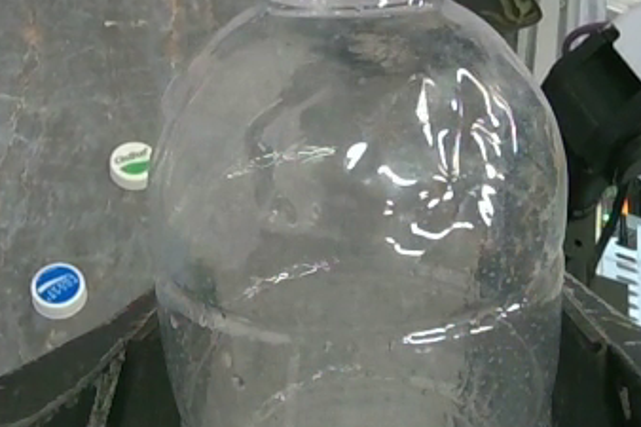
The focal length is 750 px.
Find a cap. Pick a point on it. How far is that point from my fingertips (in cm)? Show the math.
Where the fingertips would meet: at (372, 277), depth ≈ 14.9 cm
Cap: at (59, 287), depth ≈ 43.5 cm
Ahead = object depth - fingertip depth = 43.5 - 14.9 = 28.6 cm
Right of the fingertips ≈ -18.7 cm
Down from the fingertips ≈ 4.2 cm
Total distance = sqrt(ahead^2 + right^2 + down^2) = sqrt(28.6^2 + (-18.7)^2 + 4.2^2) = 34.4 cm
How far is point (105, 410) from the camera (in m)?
0.084
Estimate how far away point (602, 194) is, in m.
0.561
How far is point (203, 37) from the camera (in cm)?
59.2
